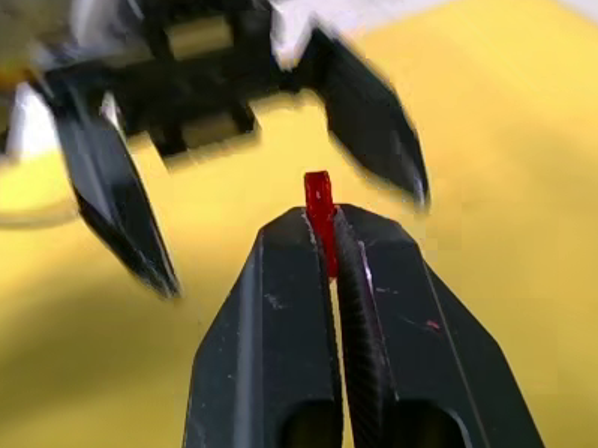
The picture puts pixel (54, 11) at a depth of 22.9 cm.
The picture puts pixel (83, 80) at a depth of 16.2 cm.
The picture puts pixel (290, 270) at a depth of 7.3 cm.
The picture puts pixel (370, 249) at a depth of 7.8 cm.
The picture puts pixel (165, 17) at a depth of 16.2 cm.
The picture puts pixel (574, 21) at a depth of 46.2 cm.
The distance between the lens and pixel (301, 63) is 19.0 cm.
